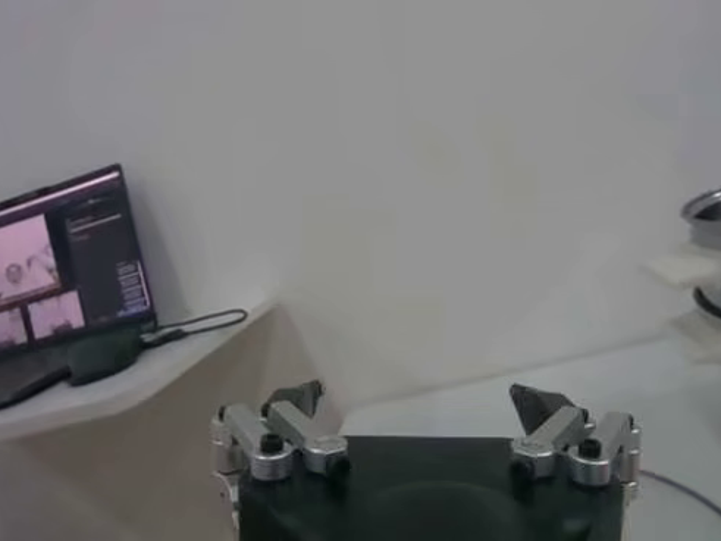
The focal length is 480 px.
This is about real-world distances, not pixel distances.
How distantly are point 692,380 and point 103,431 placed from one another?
3.062 feet

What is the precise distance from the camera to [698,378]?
537 mm

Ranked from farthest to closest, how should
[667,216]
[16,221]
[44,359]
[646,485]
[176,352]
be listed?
[16,221], [44,359], [667,216], [176,352], [646,485]

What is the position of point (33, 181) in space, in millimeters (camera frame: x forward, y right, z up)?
(852, -548, 149)

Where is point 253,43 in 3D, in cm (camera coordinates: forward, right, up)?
(72.8, -15.7, 33.6)

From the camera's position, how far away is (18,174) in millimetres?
855

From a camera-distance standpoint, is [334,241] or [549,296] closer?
[549,296]

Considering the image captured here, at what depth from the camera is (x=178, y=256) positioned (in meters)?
0.812

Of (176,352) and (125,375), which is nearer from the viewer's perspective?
(125,375)

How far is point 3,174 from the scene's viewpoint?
0.861 m

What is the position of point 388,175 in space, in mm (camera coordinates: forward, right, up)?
(716, 43, 140)

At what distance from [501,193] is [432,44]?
229 mm

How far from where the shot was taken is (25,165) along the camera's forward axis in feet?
2.787

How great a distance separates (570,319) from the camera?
690mm

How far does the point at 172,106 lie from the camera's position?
0.774 metres

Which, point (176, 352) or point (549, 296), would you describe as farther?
point (549, 296)

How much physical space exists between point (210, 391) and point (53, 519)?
0.427 metres

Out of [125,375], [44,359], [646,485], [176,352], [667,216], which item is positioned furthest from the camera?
[44,359]

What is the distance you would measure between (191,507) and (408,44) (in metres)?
0.854

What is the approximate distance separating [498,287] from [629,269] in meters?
0.186

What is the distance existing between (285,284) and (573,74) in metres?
0.520

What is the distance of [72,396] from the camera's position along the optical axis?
1.642 ft

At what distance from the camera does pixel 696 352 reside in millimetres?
352
